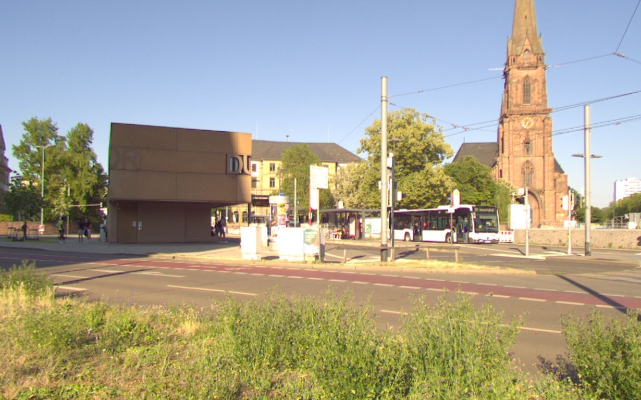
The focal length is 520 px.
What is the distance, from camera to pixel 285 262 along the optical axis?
19.9 meters

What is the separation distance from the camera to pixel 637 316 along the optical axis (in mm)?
8739

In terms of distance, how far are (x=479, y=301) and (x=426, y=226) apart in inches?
1270

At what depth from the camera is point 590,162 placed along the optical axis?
82.7 ft

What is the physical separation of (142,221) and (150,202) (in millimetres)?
3709

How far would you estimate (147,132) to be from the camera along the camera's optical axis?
109 ft

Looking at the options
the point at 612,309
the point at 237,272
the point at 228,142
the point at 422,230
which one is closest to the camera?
the point at 612,309

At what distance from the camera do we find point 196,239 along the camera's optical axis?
3774 cm

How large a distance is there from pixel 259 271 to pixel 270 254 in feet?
33.2

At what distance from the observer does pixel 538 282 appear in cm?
1412

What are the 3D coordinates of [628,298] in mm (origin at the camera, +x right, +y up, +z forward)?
(6497, -2024, 10986)

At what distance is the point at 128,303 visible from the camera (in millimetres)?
10278

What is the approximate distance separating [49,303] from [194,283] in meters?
4.79

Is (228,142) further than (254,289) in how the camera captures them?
Yes

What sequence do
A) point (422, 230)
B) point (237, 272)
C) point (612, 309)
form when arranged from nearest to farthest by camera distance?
1. point (612, 309)
2. point (237, 272)
3. point (422, 230)

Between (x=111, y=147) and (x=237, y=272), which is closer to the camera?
(x=237, y=272)

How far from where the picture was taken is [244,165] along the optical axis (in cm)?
3575

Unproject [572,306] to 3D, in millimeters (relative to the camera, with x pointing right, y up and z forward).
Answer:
(4772, -1968, 9865)

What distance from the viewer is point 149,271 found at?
55.5 feet

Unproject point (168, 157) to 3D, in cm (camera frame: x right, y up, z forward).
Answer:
(-991, 267, 3375)

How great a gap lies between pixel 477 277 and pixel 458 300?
16.1 feet

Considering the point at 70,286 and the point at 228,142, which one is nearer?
the point at 70,286

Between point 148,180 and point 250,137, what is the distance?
24.3 feet
